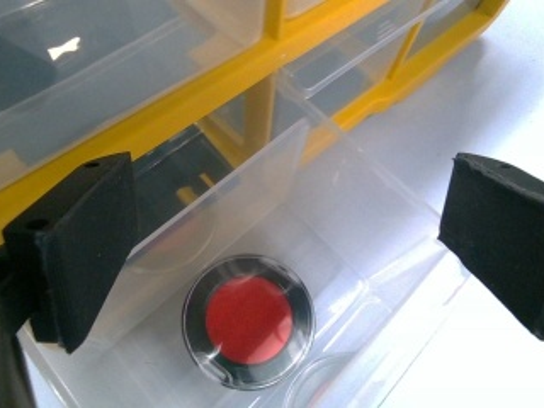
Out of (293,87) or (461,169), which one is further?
(293,87)

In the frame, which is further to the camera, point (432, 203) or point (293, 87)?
point (432, 203)

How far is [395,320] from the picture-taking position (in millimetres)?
211

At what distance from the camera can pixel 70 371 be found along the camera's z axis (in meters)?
0.185

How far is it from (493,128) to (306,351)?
0.230m

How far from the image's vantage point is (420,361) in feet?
0.668

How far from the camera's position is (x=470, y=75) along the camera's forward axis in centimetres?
30.7

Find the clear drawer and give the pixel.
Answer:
(315, 255)

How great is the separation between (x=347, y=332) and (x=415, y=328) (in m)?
0.040

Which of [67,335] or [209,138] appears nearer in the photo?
[67,335]

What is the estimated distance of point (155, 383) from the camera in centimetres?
18.8

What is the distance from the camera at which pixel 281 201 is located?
8.94 inches

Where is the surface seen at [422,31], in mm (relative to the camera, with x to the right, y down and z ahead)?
(109, -125, 267)

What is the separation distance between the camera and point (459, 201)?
92 mm

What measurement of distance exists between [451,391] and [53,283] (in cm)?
20.9

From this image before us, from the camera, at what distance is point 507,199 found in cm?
7.7

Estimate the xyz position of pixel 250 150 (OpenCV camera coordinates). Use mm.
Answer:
(-12, -30, 209)

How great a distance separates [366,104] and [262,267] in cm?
13.8
